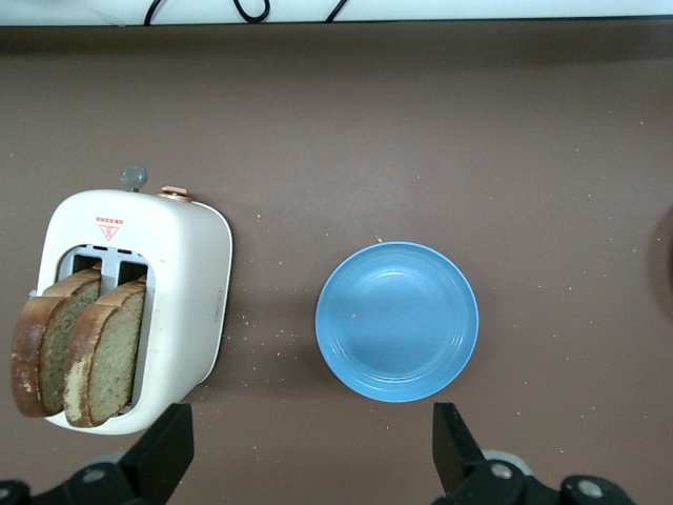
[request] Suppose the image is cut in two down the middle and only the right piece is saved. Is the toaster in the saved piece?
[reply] No.
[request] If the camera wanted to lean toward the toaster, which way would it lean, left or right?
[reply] Left.
